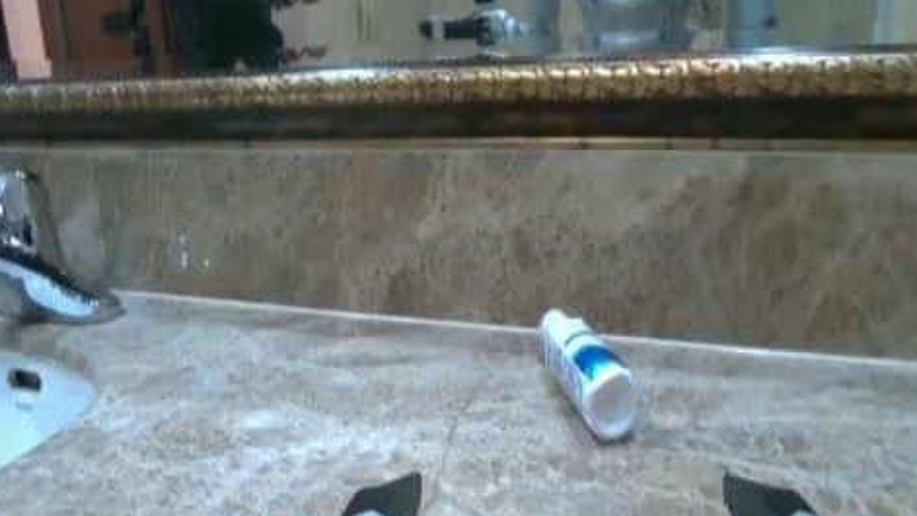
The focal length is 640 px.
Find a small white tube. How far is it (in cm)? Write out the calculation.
Location: (588, 372)
Opposite edges: (562, 391), (613, 355)
Size in the image = √((613 - 562)² + (391 - 355)²) = 62 px
Physical size ≈ 4.2 cm
Depth = focal length × physical size / size in the image = 640 × 4.2 / 62 = 43.4 cm
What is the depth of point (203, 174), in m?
0.658
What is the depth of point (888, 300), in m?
0.485
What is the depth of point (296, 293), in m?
0.645
